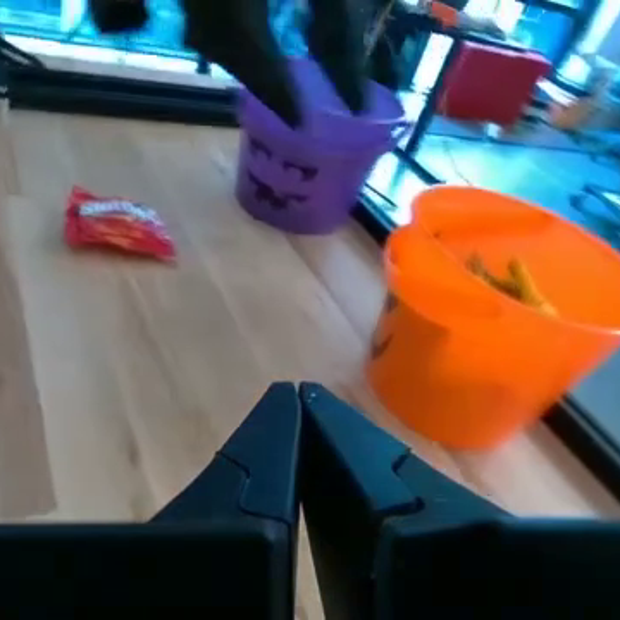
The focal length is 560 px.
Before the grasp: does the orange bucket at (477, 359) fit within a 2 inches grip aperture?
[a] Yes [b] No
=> [b]
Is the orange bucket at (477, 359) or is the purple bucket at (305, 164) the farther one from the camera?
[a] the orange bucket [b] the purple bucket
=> [b]
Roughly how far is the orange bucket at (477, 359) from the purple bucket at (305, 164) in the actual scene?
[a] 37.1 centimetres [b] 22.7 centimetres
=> [b]
